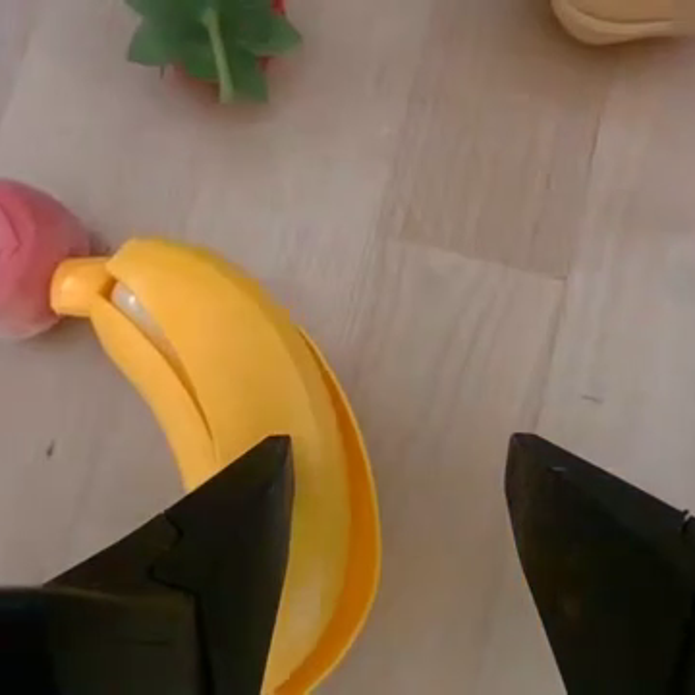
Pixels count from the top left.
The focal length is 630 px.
Q: Sliding the glossy yellow banana straight sideways out of the frame, which way is the shorter trip, left or right?
Options: left | right
A: left
Q: In which direction, right or left, would the glossy yellow banana travel across the frame if it were brought toward the middle?
Options: right | left
A: right
